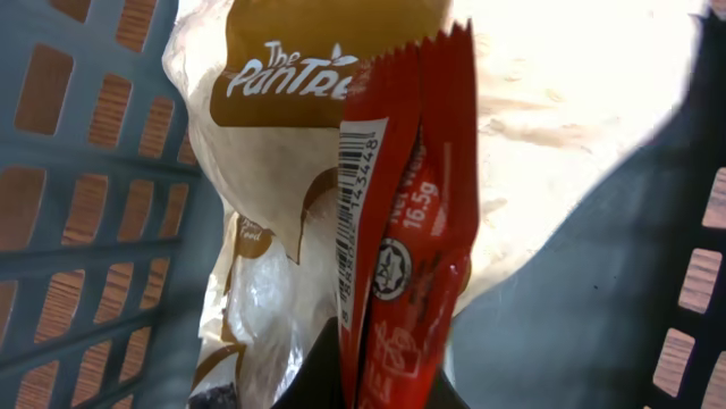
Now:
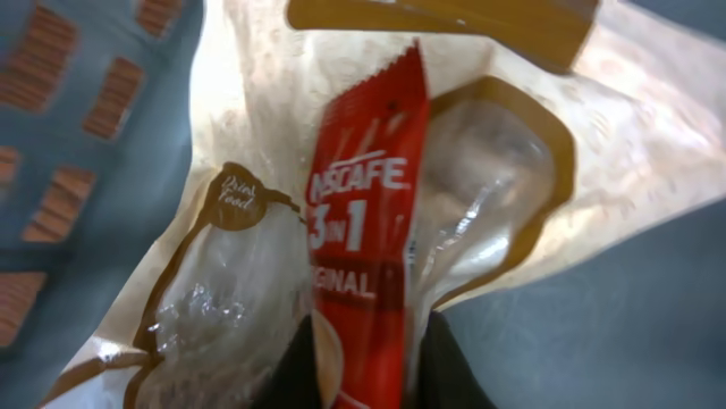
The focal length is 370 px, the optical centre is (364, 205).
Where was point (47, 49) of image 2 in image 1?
[137, 202]
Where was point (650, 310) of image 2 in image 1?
[529, 290]
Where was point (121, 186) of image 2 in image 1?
[184, 264]
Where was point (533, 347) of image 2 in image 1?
[462, 323]
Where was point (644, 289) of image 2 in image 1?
[524, 278]
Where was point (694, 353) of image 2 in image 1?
[557, 311]
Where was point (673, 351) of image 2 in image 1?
[545, 312]
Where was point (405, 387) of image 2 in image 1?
on the gripper
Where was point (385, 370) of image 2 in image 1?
on the gripper
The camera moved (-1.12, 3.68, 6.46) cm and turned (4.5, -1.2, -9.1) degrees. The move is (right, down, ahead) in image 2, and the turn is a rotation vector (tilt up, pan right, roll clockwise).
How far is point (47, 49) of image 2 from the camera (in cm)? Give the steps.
Match in image 1: (137, 202)
Lens distortion: small
With the camera's turn undone = (137, 202) rotated by (-4.5, 1.2, 9.1) degrees = (149, 196)
Parallax in y = 196 - 49 = 147 px
Pixels from centre = 196 - 205 = -9 px
Depth = (focal length · move down - pixels from centre · move ahead) / parallax = (370 · 3.68 - (-9) · 6.46) / 147 = (1361.6 - (-58.14)) / 147 = 1419.74 / 147 = 9.7 cm
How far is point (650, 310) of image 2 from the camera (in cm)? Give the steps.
Match in image 1: (529, 290)
Lens distortion: small
With the camera's turn undone = (529, 290) rotated by (-4.5, 1.2, 9.1) degrees = (524, 349)
Parallax in x = 524 - 650 = -126 px
Pixels from centre = 524 - 364 = 160 px
Depth = (focal length · move right - pixels from centre · move ahead) / parallax = (370 · (-1.12) - 160 · 6.46) / (-126) = (-414.4 - 1033.6) / (-126) = -1448 / (-126) = 11.5 cm
